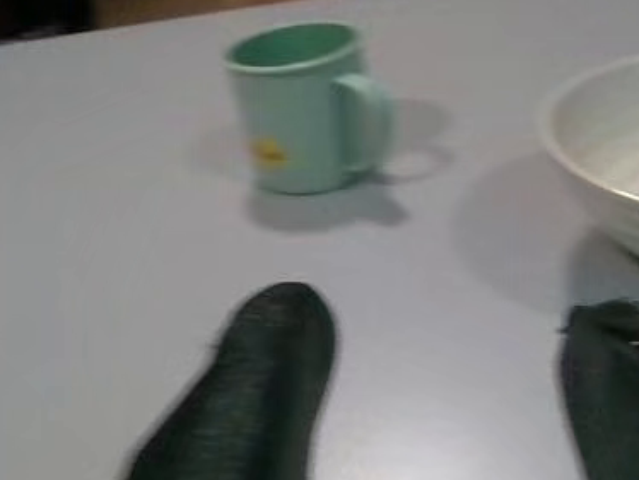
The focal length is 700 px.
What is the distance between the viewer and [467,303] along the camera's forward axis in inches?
11.92

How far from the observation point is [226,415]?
0.218 feet

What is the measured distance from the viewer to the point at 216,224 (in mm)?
397

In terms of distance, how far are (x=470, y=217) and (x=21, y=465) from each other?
0.23 metres

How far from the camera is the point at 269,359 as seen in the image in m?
0.08

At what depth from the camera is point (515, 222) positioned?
1.134 feet

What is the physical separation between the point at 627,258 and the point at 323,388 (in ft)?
0.84

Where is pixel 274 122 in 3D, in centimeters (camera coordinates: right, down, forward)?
(-2.4, -6.3, 38.8)

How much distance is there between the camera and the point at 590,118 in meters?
0.33

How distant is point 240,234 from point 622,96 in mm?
208

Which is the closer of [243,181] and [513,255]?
[513,255]

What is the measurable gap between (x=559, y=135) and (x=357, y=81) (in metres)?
0.12

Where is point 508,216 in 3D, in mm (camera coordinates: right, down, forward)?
(96, -12, 352)

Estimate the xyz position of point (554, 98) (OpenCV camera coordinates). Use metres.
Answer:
(0.107, -0.065, 0.315)

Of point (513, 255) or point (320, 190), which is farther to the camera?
point (320, 190)

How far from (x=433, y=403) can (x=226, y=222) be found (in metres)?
0.18

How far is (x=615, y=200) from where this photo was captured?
25.0 centimetres

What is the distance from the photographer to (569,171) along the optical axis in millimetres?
266

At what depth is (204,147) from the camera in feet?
1.57

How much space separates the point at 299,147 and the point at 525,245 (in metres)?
0.14

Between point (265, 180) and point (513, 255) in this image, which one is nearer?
point (513, 255)
